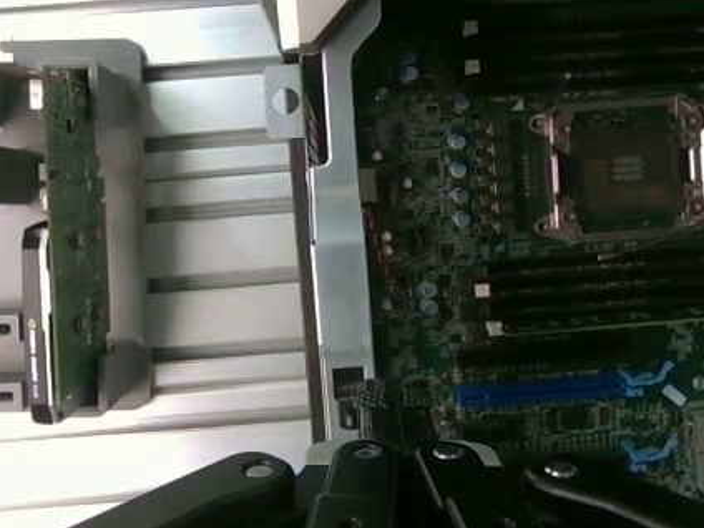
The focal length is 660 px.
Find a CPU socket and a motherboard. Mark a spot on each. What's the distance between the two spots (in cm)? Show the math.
CPU socket: pixel (621, 165), depth ≈ 35.2 cm
Motherboard: pixel (621, 206), depth ≈ 35.3 cm
Gap in the image plane ≈ 2.2 cm
Depth gap = 35.3 - 35.2 = 0.1 cm
Distance = √(gap in the image plane² + depth gap²) = √(2.2² + 0.1²) = 2.2 cm
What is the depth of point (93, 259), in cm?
33.2
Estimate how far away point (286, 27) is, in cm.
21.1
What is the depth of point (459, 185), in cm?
35.2
